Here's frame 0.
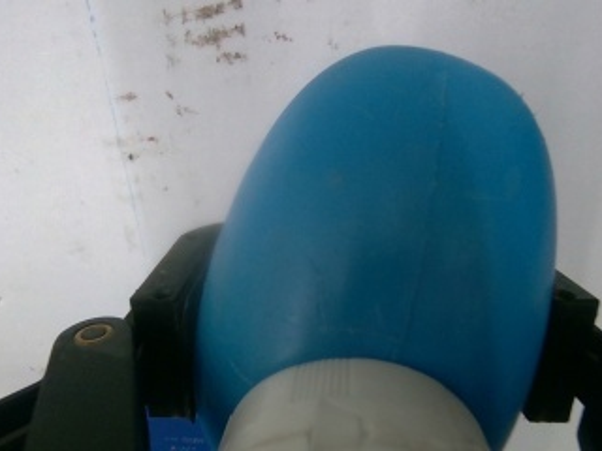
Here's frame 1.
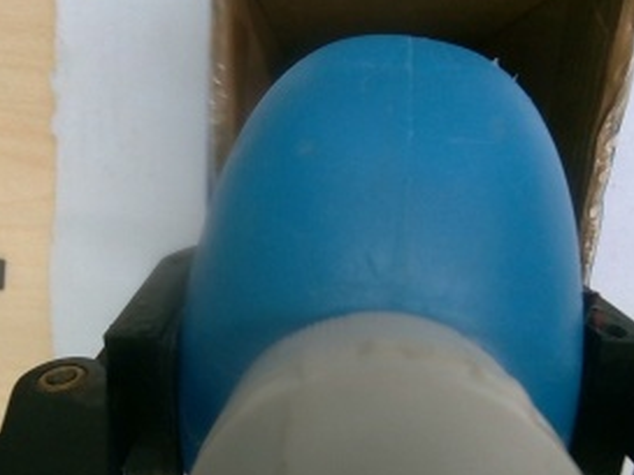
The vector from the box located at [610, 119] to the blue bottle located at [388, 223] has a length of 8.8 centimeters.
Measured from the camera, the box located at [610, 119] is 12.6 centimeters away.
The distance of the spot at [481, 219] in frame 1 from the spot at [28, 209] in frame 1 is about 33.0 centimeters.
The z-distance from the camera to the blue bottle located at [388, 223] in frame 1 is 7.0 centimeters.
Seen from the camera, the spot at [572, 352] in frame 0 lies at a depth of 7.8 centimeters.
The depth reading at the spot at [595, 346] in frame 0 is 7.6 centimeters.
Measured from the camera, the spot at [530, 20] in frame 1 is 16.4 centimeters away.
